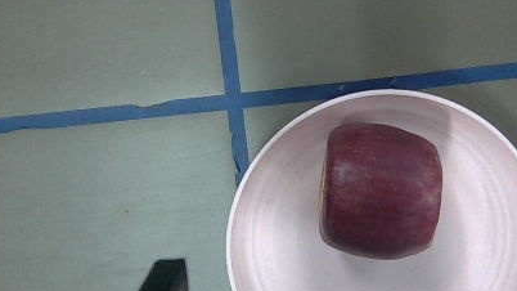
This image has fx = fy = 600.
**Question:** If you counted objects on each side of the photo's vertical midline, which side's count, left or right, would include the dark red apple at x=383, y=169?
**Answer:** right

**Question:** Swinging the camera left or right would put the dark red apple at x=383, y=169 closer to the centre of view. Which is it?
**Answer:** right

